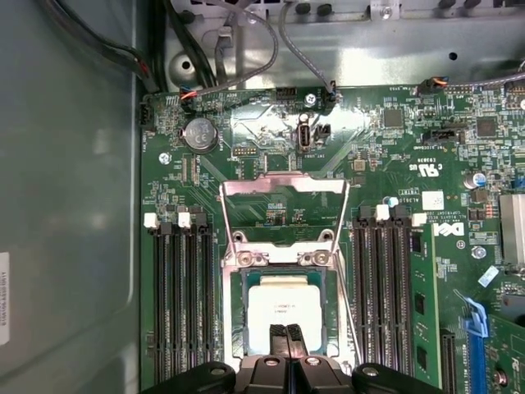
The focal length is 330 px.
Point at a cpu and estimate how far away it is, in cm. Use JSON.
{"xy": [283, 305], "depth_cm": 19.2}
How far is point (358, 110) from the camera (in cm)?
20.7
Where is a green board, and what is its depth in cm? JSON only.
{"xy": [393, 164], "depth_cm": 20.4}
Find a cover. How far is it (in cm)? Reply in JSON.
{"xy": [256, 186], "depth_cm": 15.1}
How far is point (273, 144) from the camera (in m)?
0.208
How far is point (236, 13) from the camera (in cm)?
22.3
